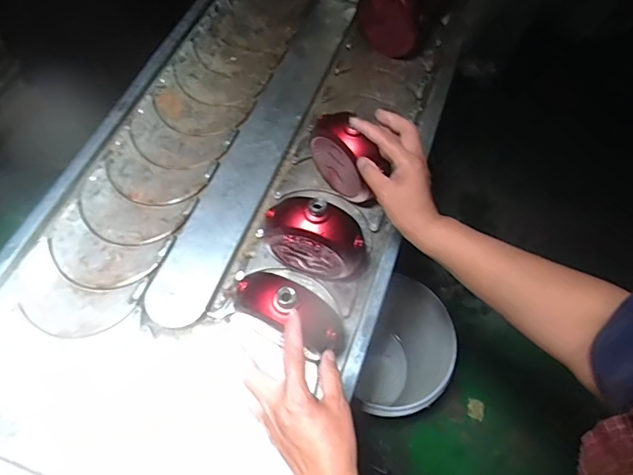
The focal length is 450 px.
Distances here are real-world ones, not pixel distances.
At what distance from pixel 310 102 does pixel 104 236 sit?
0.415 m

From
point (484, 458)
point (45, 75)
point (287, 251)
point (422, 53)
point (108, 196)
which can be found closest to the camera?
point (287, 251)

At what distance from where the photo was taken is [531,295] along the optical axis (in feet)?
1.422

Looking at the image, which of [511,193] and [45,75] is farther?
[45,75]

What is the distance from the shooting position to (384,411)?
90.8cm

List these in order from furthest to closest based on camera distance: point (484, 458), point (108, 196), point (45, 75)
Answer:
1. point (45, 75)
2. point (484, 458)
3. point (108, 196)

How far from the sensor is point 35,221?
2.220 feet

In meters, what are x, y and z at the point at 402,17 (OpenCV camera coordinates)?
(0.155, -0.396, 0.811)

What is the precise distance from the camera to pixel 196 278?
648 mm

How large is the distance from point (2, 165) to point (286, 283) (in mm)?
1338

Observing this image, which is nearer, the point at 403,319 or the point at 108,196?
the point at 108,196

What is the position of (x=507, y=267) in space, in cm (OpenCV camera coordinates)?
(19.0, 3.0, 44.7)

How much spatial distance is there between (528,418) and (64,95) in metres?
1.720

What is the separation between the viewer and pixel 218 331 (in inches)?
24.79

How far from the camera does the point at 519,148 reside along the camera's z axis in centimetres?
116.6

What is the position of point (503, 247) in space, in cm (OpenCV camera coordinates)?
(19.3, 1.0, 46.6)

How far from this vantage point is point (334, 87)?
858 millimetres

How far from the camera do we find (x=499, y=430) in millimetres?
1231

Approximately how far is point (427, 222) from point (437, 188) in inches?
40.98

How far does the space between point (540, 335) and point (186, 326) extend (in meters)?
0.446

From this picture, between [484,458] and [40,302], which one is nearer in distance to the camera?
[40,302]

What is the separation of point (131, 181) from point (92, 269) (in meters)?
0.158

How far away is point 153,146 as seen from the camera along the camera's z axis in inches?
30.08
